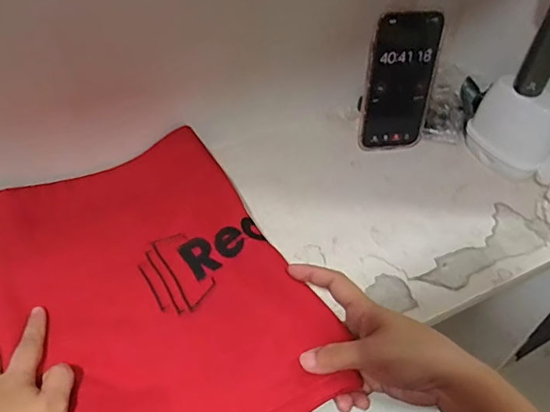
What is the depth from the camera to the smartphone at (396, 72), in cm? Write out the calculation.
Edge pixels: (412, 10), (384, 149)
True size across the line of sight ≈ 15.8 cm
Size in the image = sqrt((412 - 384)^2 + (149 - 10)^2) = 142 px
Focal length ≈ 480 px
Distance from the camera = focal length * true size / size in the image = 480 * 15.8 / 142 = 53.4 cm
